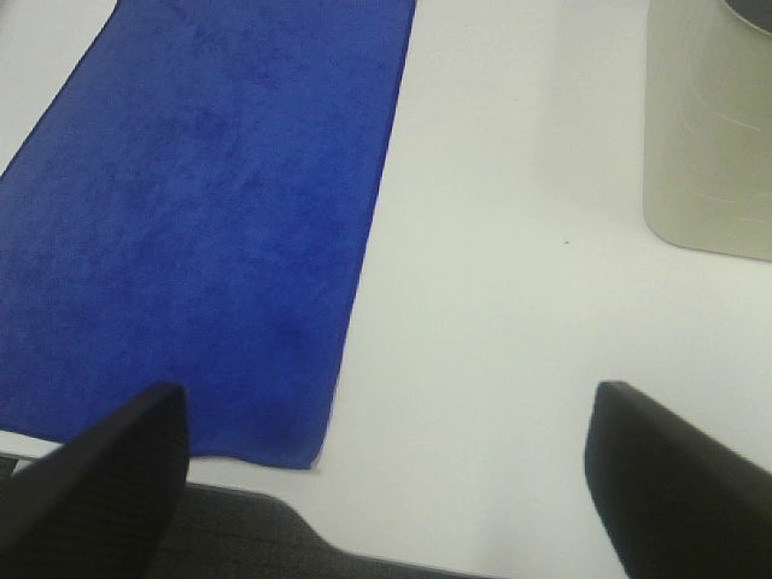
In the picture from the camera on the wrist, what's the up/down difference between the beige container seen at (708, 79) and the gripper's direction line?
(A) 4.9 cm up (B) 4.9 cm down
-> A
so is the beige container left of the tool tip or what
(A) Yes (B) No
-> B
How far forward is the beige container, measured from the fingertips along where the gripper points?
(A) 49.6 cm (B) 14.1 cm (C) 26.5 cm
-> C
